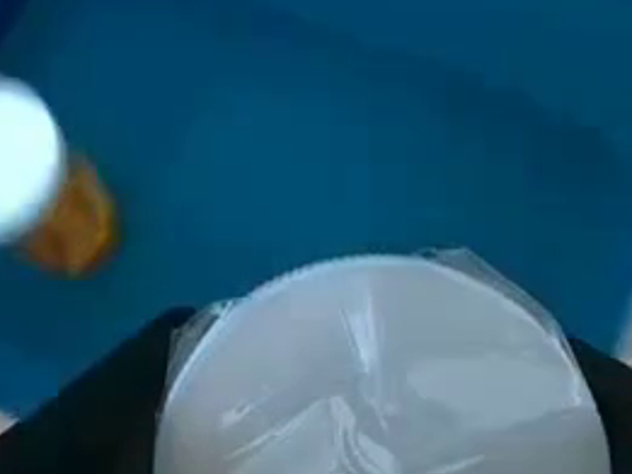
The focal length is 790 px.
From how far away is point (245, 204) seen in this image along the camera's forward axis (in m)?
0.285

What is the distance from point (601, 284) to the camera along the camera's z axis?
27.0cm

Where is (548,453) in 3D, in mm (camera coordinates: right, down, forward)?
(21, 20, 72)

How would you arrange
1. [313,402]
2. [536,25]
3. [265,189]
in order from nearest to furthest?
[313,402] < [536,25] < [265,189]

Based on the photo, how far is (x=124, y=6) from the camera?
31.0cm

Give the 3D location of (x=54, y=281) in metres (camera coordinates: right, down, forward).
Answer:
(-0.094, 0.016, 0.281)

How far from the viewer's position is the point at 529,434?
7.2 cm

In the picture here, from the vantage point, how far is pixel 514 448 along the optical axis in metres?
0.072

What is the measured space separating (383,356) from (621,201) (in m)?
0.228

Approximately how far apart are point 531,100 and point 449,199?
0.049 metres

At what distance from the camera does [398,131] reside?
0.289 m

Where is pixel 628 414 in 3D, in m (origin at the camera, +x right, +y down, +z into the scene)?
(0.029, 0.017, 0.074)

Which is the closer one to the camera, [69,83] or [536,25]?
[536,25]

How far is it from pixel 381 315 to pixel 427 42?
0.234 metres

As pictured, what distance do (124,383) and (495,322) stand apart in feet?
0.125

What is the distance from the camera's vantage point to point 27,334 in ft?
0.905

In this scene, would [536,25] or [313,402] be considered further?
[536,25]

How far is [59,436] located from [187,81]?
24.4 centimetres

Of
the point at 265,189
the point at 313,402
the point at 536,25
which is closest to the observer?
the point at 313,402

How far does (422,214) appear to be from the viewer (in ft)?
0.920

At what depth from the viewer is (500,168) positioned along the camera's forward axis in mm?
283

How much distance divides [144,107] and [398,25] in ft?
0.332

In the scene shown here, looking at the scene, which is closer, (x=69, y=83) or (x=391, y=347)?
(x=391, y=347)
